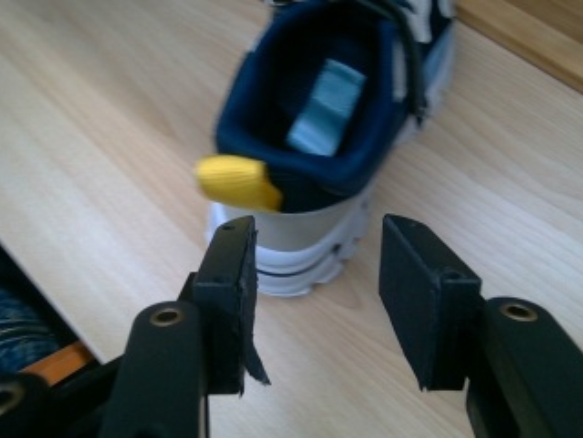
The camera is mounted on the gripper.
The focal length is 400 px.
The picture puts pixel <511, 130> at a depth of 9 inches.
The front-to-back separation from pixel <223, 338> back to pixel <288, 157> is 2 inches.
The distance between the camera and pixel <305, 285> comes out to 8 inches.
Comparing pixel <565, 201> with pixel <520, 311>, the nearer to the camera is pixel <520, 311>.
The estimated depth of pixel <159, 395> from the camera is 2 inches.
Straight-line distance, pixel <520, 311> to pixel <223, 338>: 2 inches.
